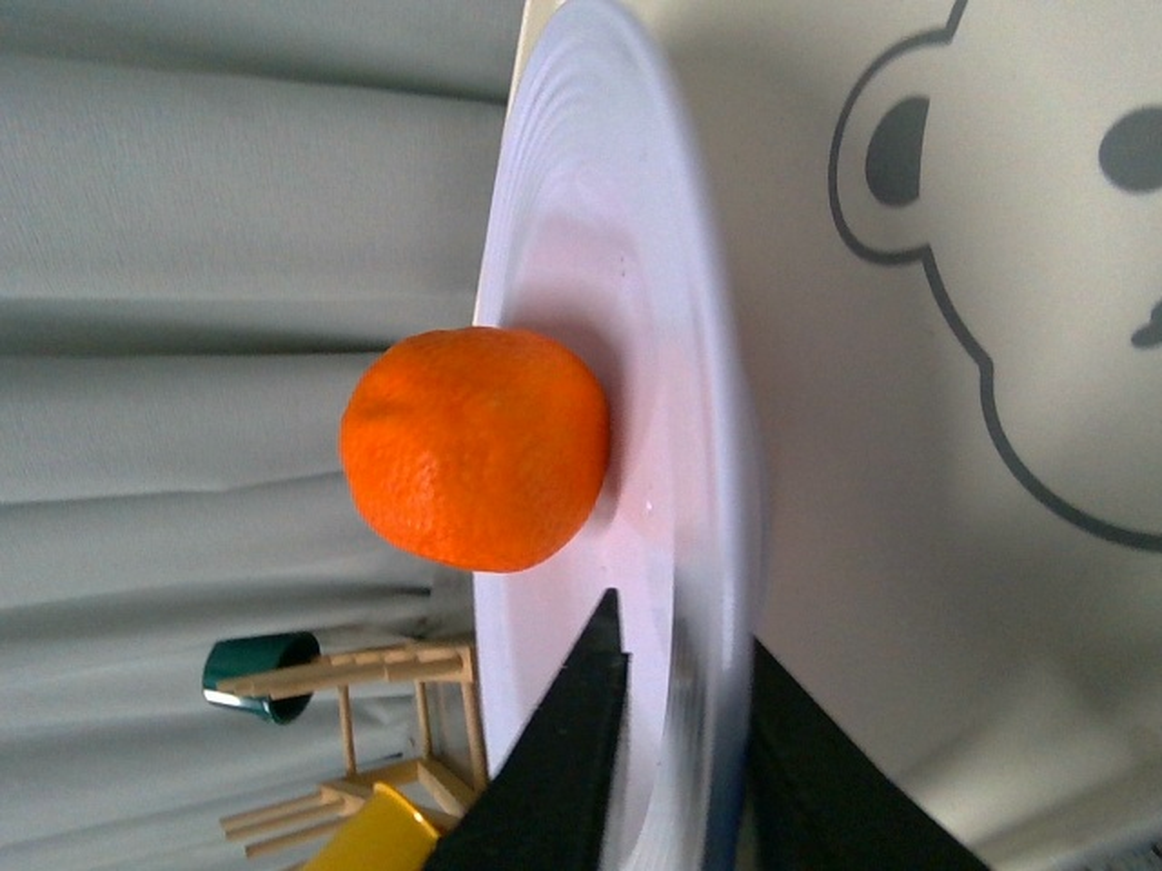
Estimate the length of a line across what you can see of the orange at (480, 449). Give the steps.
Real size ≈ 6.3 cm
Edges: (340, 449), (609, 449)
Size in pixels = 609 − 340 = 269 px
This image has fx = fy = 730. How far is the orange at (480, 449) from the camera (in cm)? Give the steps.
Distance = focal length × real size ÷ size in pixels = 730 × 6.3 ÷ 269 = 17.1 cm
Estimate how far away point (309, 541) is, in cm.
45.8
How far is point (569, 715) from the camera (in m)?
0.074
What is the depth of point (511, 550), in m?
0.165
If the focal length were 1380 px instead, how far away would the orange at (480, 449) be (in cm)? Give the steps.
Distance = focal length × real size ÷ size in pixels = 1380 × 6.3 ÷ 269 = 32.3 cm
